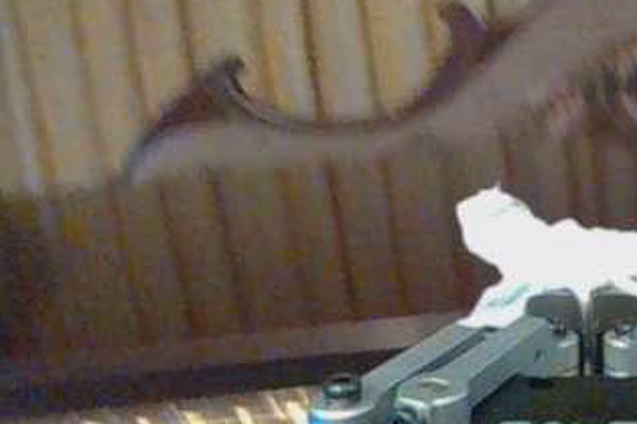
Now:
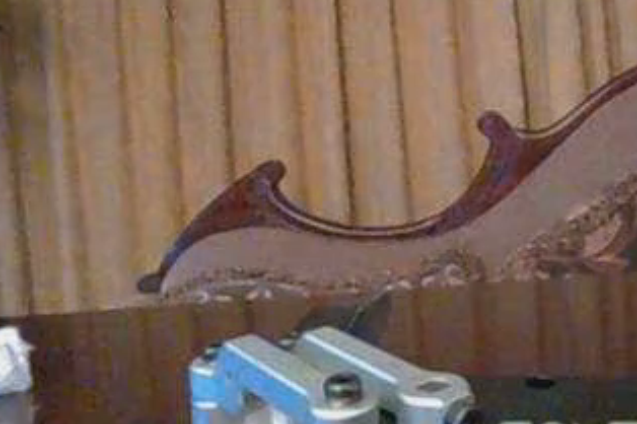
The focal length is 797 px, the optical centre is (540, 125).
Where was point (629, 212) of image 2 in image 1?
[592, 92]
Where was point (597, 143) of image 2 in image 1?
[559, 26]
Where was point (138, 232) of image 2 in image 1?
[102, 137]
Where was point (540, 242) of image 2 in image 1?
[504, 126]
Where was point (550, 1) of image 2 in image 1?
out of view
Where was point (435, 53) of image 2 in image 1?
out of view
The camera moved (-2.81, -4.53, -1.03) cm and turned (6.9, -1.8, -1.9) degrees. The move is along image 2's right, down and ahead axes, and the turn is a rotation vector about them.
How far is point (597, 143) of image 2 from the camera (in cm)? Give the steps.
Match in image 1: (559, 26)
Lens distortion: small
Corrected for the turn = (559, 26) rotated by (-6.9, 1.8, 1.9) degrees = (586, 124)
Disparity in y = 124 - 143 = -19 px
Pixels from centre = 124 - 125 = -1 px
Depth = (focal length × move down - pixels from centre × move ahead) / disparity = (797 × (-4.53) - (-1) × (-1.03)) / (-19) = (-3610.41 - 1.03) / (-19) = -3611.44 / (-19) = 190.1 cm
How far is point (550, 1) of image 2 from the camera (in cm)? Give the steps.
Match in image 1: out of view, so can't triangulate
Depth ≈ 244.6 cm
